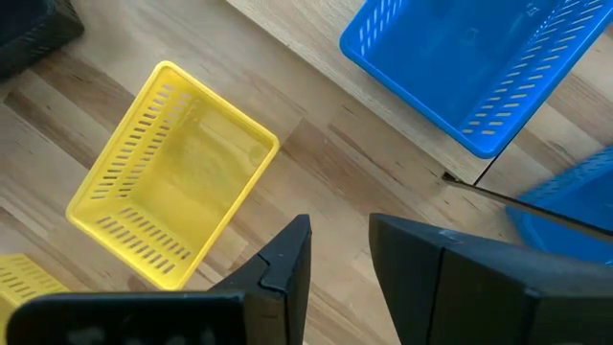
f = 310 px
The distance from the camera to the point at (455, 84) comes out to 25.2 cm.
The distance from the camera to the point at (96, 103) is 30.2 cm.
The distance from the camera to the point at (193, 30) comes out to 29.2 cm.
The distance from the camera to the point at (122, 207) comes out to 29.5 cm.
